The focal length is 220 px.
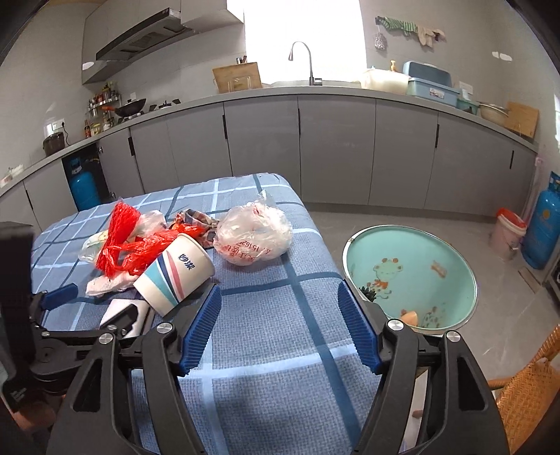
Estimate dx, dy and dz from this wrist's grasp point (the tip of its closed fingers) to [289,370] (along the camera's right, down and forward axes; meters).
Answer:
(0.010, 0.081, 0.024)

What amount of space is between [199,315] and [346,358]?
0.138m

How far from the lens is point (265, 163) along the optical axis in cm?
123.9

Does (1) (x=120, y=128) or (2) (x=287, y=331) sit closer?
(2) (x=287, y=331)

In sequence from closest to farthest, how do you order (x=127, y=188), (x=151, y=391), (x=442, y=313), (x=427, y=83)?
(x=151, y=391), (x=442, y=313), (x=427, y=83), (x=127, y=188)

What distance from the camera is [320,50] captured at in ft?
3.928

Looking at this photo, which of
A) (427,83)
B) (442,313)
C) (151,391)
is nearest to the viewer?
(151,391)

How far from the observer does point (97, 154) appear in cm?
134.9

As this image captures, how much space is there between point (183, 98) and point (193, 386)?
206.8 centimetres

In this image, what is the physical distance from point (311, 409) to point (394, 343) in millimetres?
113

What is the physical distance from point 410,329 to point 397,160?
1.272 metres

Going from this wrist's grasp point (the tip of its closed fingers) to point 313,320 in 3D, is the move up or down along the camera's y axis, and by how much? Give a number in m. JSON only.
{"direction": "down", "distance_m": 0.052}

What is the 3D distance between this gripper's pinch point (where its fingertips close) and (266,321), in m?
0.095

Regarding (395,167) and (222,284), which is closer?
(222,284)

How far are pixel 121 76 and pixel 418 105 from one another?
2702 mm

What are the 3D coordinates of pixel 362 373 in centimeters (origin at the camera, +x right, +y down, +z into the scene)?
(7.1, 12.0, 14.1)

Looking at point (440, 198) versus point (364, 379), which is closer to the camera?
point (364, 379)

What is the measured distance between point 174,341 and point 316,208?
132.5cm

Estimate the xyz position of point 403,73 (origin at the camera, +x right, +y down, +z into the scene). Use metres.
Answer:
(0.923, -1.140, 1.062)

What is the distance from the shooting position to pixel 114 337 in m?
0.062

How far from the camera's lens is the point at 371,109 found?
94.6 cm

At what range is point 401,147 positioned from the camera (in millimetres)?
1022

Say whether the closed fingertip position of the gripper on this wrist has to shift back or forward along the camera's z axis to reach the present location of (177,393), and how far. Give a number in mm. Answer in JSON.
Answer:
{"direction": "back", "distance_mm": 85}

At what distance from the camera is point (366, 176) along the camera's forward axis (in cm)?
116.9

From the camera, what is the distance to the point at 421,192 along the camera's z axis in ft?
3.731

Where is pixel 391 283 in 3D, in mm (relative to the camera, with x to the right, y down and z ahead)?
(234, 110, 389)

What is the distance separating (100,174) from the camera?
56.81 inches
